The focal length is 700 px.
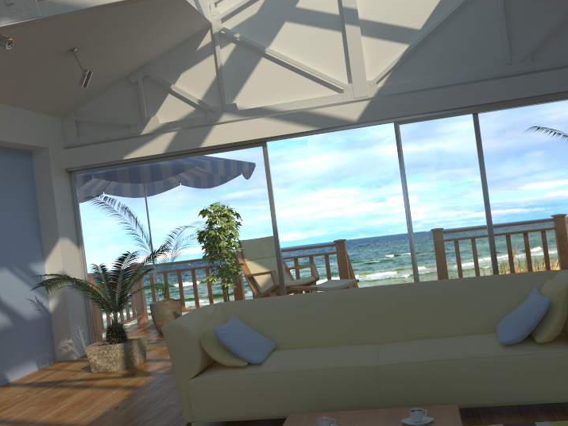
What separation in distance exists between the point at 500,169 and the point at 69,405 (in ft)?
14.2

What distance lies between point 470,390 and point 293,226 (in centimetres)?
989

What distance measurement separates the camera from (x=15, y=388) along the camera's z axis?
5983 mm

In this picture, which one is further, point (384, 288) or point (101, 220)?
point (101, 220)

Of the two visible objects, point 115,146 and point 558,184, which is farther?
point 115,146

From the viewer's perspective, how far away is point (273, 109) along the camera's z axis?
7.06 meters

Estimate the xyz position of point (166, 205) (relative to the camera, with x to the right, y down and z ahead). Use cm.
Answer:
(-124, -8, 736)

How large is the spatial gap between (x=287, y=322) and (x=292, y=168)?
9142mm

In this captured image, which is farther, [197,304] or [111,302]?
[197,304]

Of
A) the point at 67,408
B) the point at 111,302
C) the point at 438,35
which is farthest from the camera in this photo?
the point at 438,35

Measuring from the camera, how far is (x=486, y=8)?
6.75 metres

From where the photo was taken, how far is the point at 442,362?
3.76 metres

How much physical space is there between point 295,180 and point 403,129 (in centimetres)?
677

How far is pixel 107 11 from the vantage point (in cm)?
577

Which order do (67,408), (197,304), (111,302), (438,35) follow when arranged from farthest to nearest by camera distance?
(197,304), (438,35), (111,302), (67,408)

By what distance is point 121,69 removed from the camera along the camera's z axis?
709cm

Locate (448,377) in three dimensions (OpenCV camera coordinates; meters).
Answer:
(0.85, 0.86, 3.74)

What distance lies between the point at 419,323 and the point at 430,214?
102 inches

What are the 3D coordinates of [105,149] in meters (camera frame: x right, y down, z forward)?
(-1.89, -0.67, 7.34)

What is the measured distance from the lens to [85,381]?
19.4 feet

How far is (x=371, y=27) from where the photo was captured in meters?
6.94

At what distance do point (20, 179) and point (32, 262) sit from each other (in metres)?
0.85

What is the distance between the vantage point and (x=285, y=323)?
15.0ft
